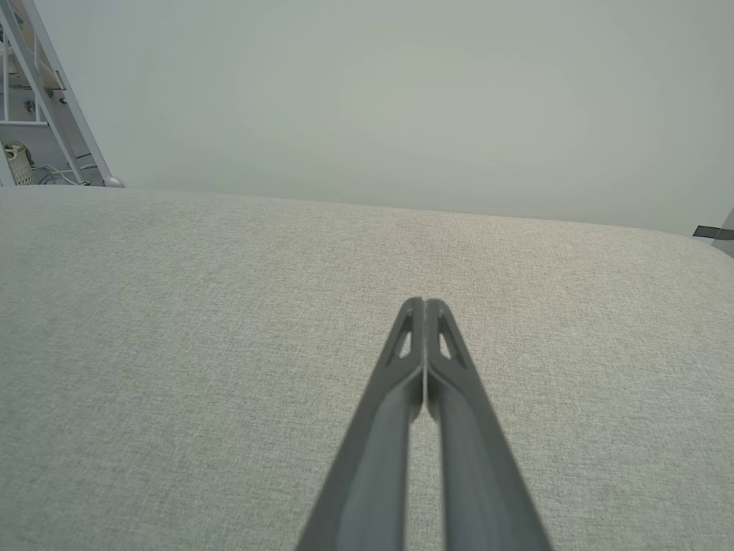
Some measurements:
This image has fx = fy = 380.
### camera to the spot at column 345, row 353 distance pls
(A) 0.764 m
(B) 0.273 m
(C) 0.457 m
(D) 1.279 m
B

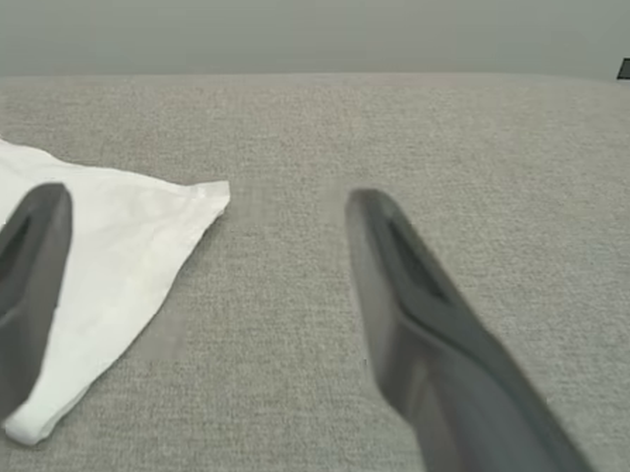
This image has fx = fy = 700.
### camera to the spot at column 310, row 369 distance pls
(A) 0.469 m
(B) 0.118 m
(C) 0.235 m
C

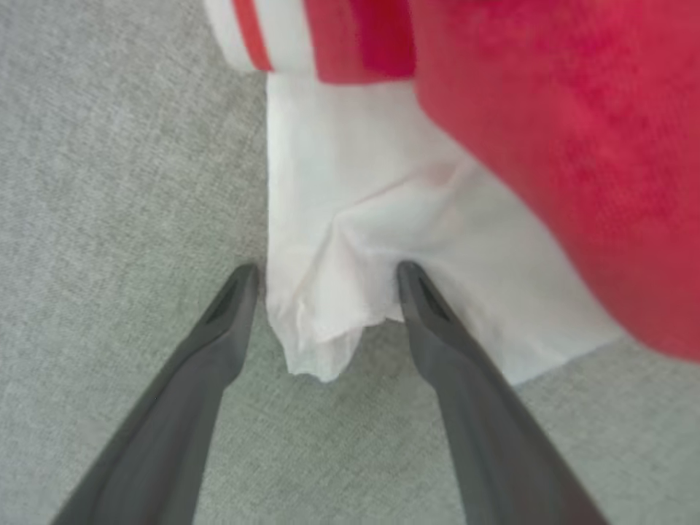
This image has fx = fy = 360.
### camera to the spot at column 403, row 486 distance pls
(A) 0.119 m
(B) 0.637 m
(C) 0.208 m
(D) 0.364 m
A

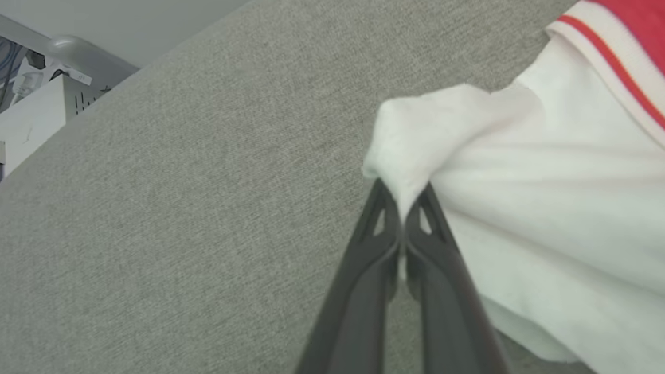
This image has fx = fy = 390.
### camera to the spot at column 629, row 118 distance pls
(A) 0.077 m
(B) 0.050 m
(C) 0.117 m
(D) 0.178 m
C

